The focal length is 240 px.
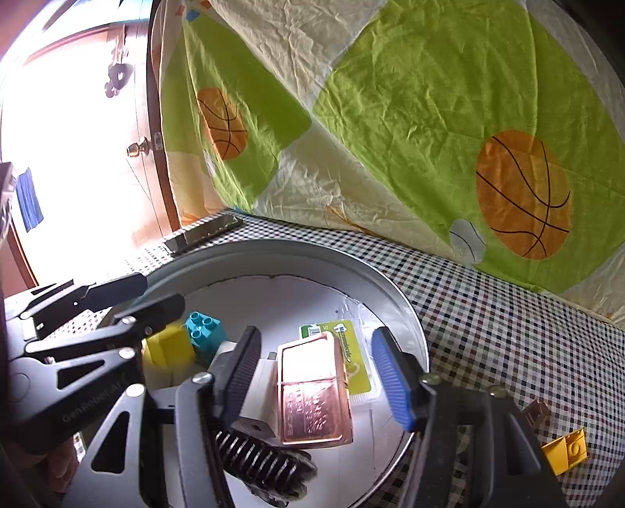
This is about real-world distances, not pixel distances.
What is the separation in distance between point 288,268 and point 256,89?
0.321 metres

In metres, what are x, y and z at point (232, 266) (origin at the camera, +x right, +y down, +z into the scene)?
(-0.096, -0.003, 0.267)

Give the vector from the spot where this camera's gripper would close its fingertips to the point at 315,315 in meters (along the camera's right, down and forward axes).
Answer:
(-0.001, 0.011, 0.109)

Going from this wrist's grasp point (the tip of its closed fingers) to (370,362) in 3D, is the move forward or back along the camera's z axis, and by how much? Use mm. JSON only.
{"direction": "forward", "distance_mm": 34}

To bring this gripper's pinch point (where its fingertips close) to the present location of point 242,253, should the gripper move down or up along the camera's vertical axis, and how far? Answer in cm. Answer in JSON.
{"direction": "up", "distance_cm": 5.4}

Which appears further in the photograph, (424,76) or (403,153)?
(403,153)

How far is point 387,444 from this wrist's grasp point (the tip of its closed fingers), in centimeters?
10.0

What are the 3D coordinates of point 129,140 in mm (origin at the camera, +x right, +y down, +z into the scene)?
(-654, -452, 561)

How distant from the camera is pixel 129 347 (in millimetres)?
77

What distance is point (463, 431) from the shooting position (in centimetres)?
13.0

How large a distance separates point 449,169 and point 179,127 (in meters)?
0.580

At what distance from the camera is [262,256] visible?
0.268 metres

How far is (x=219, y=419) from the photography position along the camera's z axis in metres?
0.061

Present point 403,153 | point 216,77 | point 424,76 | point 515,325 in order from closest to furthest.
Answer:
point 424,76
point 515,325
point 403,153
point 216,77

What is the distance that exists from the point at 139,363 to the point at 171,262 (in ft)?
0.576

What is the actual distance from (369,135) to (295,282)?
21.3cm

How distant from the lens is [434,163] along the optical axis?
248 millimetres

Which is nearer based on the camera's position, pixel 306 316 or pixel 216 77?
pixel 306 316

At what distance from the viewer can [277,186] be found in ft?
1.337

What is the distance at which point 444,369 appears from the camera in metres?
0.181

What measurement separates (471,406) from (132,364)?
12.8cm

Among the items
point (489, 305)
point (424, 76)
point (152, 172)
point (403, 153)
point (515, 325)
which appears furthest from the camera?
point (152, 172)

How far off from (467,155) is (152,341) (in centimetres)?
35.1

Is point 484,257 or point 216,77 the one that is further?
point 216,77

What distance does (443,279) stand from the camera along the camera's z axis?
0.932ft

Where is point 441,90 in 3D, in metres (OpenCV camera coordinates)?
(0.142, -0.201, 0.186)

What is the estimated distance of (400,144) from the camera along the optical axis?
26.1cm
